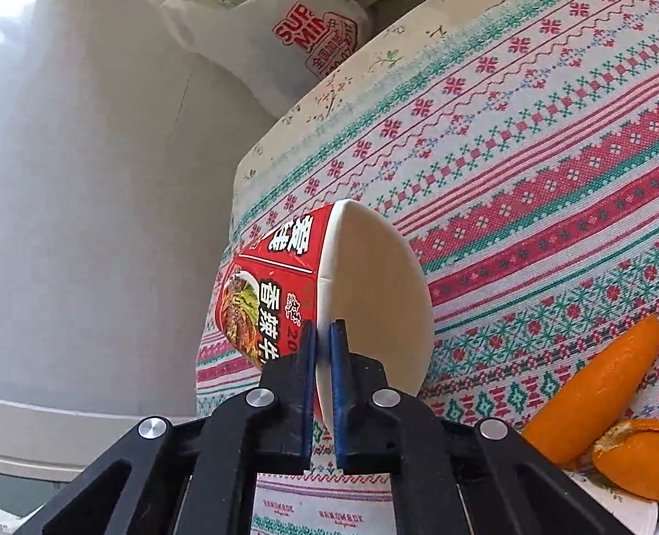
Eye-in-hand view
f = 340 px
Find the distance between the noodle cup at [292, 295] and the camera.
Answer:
13.1cm.
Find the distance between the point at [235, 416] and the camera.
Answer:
7.2cm.
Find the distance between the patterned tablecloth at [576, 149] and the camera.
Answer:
13.9cm.
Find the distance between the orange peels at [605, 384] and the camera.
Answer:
9.8cm.
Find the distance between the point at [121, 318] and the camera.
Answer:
43.1cm.
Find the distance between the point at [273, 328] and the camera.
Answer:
13.9cm.
